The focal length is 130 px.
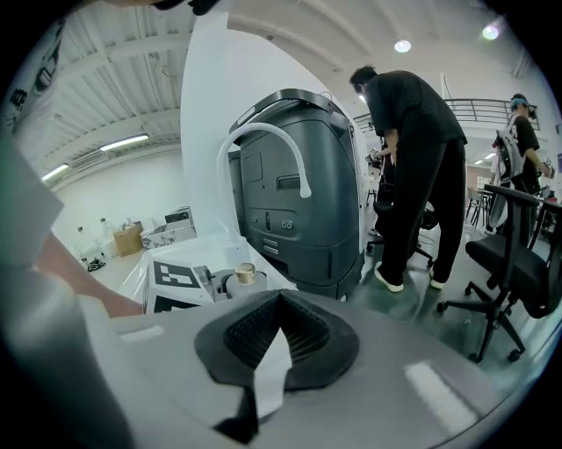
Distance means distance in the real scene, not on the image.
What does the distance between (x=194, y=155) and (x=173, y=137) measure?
3708 mm

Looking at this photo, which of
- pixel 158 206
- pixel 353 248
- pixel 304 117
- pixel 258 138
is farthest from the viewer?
pixel 158 206

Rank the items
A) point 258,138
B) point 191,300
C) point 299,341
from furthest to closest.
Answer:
point 258,138
point 191,300
point 299,341

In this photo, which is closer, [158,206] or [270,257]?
[270,257]

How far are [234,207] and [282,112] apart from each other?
50.5cm

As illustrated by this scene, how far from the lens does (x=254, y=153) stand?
1.791 ft

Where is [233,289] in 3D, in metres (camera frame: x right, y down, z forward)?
(-0.071, 0.096, 0.177)

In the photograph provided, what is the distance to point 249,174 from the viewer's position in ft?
1.981

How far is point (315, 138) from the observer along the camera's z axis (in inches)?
14.91

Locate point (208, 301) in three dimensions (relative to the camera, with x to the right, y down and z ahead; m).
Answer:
(-0.078, 0.081, 0.119)

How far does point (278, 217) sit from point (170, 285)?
0.453 metres

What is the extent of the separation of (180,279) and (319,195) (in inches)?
16.56

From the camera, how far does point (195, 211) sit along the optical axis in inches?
23.21

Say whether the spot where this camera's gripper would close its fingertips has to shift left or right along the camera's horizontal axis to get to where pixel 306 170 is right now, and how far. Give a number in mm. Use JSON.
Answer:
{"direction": "right", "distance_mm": 87}

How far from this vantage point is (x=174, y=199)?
2968 mm

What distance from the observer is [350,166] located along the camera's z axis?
0.499m

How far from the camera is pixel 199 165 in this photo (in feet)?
1.840

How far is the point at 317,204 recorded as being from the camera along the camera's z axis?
43.7 cm

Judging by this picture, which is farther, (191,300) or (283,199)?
(283,199)

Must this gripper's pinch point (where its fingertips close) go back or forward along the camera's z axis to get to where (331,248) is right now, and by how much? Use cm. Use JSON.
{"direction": "forward", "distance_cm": 36.7}

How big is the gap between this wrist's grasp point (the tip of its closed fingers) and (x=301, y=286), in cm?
50.0

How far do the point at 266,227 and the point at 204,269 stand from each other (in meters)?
0.446

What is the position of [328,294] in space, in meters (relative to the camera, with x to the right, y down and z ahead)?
(0.199, 0.296, 0.508)

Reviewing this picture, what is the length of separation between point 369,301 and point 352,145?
3.219 ft

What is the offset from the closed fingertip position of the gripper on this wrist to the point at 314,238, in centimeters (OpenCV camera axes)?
(12.7, -0.1, 36.5)

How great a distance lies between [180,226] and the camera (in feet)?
3.352

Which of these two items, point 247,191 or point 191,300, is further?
point 247,191
